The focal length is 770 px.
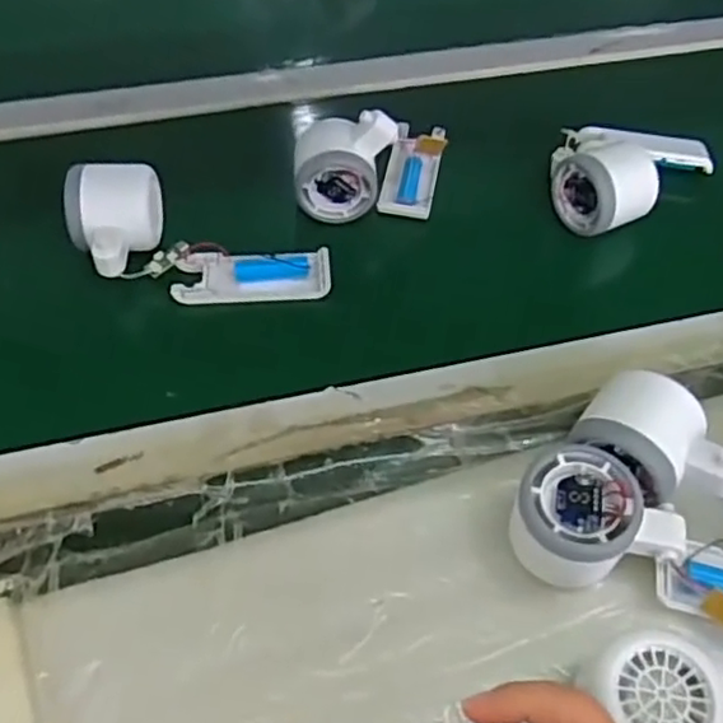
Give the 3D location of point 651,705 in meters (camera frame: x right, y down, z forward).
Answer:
(0.120, 0.143, 0.320)

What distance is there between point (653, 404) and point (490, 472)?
9.6 centimetres

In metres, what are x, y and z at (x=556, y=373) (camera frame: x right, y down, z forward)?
(0.123, 0.008, 0.487)

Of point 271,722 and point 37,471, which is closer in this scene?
point 271,722

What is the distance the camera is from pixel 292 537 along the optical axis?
1.336ft

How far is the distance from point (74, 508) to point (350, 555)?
0.501 feet

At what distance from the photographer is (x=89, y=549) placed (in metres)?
0.407

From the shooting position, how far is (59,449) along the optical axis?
1.461ft

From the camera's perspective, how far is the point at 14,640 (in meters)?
0.369

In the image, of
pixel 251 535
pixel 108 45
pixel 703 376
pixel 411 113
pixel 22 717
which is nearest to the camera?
pixel 22 717

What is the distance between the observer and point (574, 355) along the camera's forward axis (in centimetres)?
50.1

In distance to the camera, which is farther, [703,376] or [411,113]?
[411,113]

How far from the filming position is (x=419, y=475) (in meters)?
0.438

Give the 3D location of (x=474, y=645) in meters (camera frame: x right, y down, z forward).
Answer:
(0.056, 0.140, 0.380)

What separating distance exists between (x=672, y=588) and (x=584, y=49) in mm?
524

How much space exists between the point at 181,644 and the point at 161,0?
2.125 ft

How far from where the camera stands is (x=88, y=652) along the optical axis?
1.212ft

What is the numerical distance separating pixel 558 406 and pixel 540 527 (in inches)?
4.45

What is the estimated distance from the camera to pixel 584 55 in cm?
71.0

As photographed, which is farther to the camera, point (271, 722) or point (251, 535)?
point (251, 535)

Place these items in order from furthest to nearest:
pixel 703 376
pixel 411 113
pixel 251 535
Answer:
pixel 411 113
pixel 703 376
pixel 251 535

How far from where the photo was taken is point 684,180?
0.631m

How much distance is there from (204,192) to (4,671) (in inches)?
17.85
